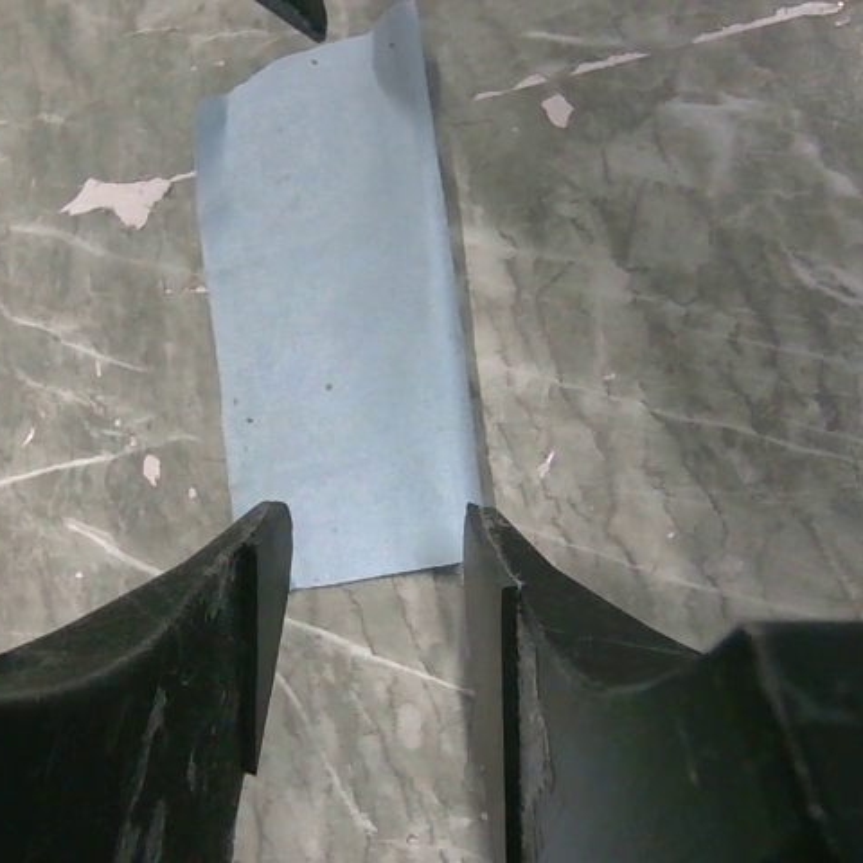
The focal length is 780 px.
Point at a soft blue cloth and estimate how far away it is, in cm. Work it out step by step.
Location: (320, 198)
Opposite edges: (306, 53), (367, 578)
Span in pixels = √((367 - 306)² + (578 - 53)²) = 529 px
Real span ≈ 14.4 cm
Distance = focal length · real span / span in pixels = 780 · 14.4 / 529 = 21.2 cm
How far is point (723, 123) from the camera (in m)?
0.17
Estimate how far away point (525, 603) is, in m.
0.09
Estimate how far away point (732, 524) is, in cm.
16.5
